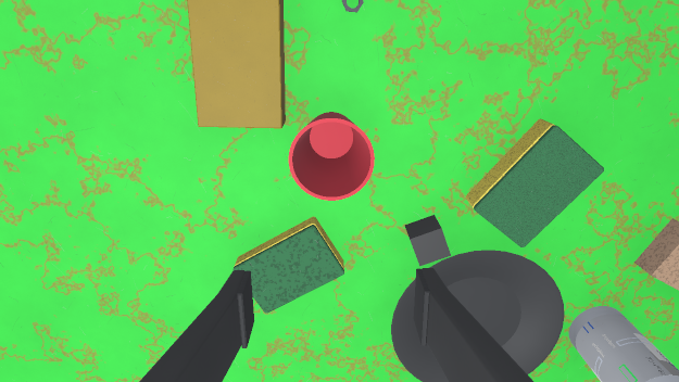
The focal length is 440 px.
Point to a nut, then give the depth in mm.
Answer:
(354, 9), 374 mm

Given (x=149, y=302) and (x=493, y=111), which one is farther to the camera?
(x=149, y=302)

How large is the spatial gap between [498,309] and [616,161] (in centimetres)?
19.5

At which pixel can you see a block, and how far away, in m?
(427, 240), 0.426 m

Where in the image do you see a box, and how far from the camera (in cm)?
[238,60], 36.2 cm

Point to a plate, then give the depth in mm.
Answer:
[495, 302], 485 mm

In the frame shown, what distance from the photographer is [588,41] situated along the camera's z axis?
395 millimetres

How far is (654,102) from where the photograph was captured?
1.362 ft

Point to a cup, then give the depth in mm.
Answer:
[331,157], 424 mm

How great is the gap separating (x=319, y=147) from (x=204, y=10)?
0.152 metres

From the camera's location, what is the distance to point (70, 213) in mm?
443

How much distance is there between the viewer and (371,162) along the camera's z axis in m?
0.347

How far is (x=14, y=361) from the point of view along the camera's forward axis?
1.662 ft

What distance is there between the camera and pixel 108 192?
0.436 metres

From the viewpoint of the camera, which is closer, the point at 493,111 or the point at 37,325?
the point at 493,111

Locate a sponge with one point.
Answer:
[291,265]

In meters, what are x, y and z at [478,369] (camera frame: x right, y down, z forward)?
(0.040, 0.051, 0.126)

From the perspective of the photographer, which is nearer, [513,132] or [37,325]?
[513,132]

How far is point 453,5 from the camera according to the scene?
0.382m

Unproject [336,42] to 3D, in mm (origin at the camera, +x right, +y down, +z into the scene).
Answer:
(-3, -131, 391)

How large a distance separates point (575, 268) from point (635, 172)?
116 mm

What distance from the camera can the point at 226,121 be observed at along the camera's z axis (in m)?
0.380

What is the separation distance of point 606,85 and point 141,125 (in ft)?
1.419
